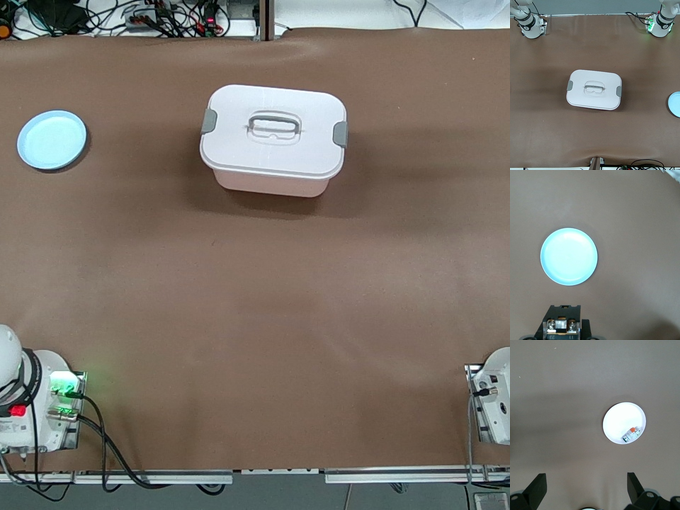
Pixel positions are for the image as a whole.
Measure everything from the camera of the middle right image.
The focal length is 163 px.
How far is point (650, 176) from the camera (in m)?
0.493
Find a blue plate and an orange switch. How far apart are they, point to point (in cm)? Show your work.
Blue plate: pixel (569, 256), depth ≈ 54.2 cm
Orange switch: pixel (561, 337), depth ≈ 11.8 cm
Offset across the image ≈ 10.1 cm
Depth offset = 54.2 − 11.8 = 42.4 cm
Total distance = √(offset across the image² + depth offset²) = √(10.1² + 42.4²) = 43.6 cm
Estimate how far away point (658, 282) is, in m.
0.535
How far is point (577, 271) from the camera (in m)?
0.544
